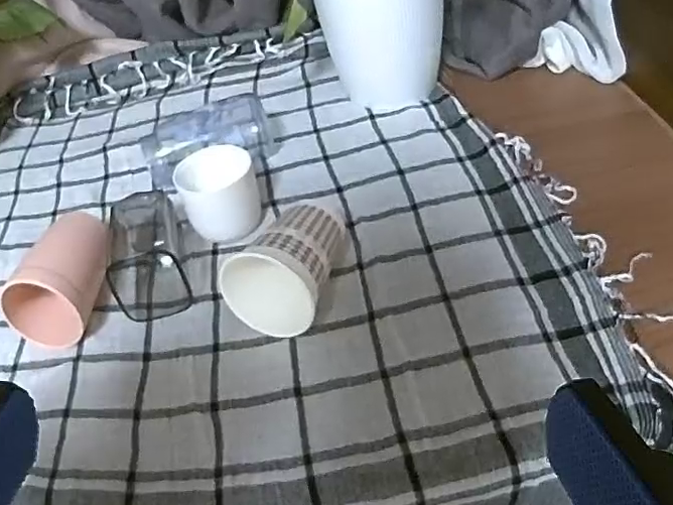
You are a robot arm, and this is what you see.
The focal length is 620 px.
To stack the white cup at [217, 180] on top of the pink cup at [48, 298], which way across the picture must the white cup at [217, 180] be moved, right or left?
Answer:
left
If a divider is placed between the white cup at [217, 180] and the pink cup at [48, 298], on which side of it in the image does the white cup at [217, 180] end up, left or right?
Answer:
right
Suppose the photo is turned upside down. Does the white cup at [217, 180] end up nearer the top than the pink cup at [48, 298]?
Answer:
no
